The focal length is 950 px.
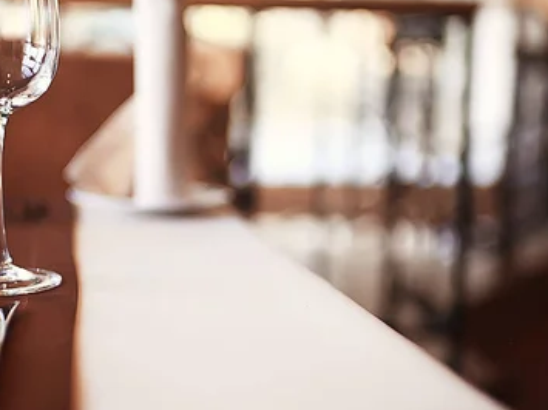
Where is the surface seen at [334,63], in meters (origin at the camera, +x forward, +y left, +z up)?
(6.75, -0.42, 0.99)

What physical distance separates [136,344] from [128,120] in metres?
0.64

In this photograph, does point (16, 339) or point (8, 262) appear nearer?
point (16, 339)

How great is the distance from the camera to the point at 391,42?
242cm

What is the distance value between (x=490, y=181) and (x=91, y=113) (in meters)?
5.55

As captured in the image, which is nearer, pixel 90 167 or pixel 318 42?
pixel 90 167

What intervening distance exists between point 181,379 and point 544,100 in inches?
209

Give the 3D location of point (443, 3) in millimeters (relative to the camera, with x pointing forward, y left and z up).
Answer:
(2166, -380, 452)

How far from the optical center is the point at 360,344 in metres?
0.56

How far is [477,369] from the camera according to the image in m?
2.70

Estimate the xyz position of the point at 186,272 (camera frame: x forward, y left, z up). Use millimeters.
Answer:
(750, 69, -53)

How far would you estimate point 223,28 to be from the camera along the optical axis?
6719 mm

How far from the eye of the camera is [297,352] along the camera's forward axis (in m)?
0.54

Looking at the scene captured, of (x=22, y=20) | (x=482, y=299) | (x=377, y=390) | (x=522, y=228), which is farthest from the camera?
(x=522, y=228)

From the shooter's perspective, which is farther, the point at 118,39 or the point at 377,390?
the point at 118,39

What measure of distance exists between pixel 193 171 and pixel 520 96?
3.43m

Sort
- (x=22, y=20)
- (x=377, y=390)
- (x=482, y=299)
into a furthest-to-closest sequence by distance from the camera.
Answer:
(x=482, y=299)
(x=22, y=20)
(x=377, y=390)

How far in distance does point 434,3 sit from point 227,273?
155 cm

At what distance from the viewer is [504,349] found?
3.05m

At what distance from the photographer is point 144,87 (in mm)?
1015

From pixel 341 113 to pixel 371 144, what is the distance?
1.09 feet

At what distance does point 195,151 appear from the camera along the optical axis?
1.64 meters

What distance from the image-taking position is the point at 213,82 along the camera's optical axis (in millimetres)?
1677
